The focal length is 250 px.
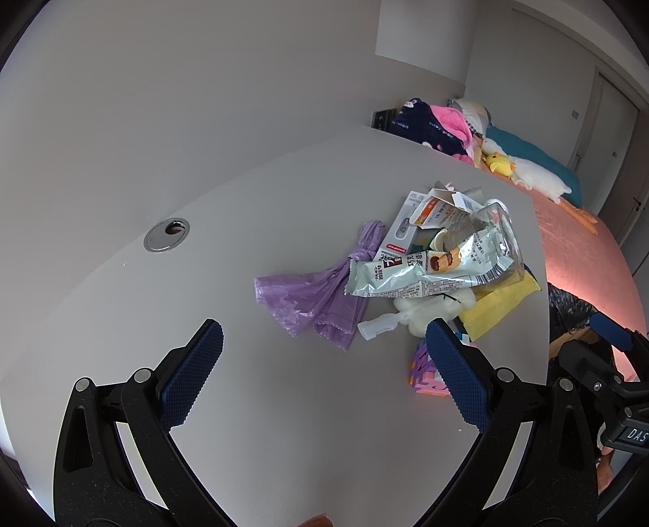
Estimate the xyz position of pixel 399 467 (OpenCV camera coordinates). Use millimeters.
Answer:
(52, 148, 126)

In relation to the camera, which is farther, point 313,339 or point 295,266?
point 295,266

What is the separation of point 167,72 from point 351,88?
0.439 m

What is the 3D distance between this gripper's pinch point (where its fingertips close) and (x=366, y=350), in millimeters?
82

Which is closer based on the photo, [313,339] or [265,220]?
[313,339]

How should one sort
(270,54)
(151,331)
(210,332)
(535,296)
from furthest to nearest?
1. (270,54)
2. (535,296)
3. (151,331)
4. (210,332)

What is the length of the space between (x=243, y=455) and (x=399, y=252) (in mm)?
222

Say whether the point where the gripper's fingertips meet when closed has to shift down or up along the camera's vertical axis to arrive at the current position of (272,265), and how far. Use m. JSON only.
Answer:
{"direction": "up", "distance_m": 0.027}

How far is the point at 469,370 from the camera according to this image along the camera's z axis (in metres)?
0.068

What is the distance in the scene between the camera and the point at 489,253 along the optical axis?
0.167 m

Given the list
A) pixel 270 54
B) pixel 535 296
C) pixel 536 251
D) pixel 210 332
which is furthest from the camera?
pixel 536 251

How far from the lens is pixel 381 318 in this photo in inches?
7.70

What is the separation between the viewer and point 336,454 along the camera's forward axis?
133 millimetres

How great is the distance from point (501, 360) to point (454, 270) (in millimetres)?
112

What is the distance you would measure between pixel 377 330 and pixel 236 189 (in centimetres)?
28.2

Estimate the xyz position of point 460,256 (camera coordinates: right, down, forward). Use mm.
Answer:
(110, -1, 186)

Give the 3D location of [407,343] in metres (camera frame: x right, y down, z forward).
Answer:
(0.069, 0.074, 0.199)

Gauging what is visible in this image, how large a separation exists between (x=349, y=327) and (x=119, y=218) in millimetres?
292

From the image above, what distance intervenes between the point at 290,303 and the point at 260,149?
0.983ft

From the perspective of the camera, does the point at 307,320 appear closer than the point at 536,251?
Yes

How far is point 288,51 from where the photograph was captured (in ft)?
0.991

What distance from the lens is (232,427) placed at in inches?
5.50

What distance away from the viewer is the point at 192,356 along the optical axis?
7.7 cm

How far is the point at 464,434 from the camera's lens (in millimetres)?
140

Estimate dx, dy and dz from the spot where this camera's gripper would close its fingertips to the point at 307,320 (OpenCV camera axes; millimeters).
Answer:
(-14, 12, 55)

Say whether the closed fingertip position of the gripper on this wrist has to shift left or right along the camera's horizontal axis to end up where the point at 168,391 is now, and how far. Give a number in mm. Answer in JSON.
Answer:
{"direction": "left", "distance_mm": 49}

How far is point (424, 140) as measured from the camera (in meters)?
0.659
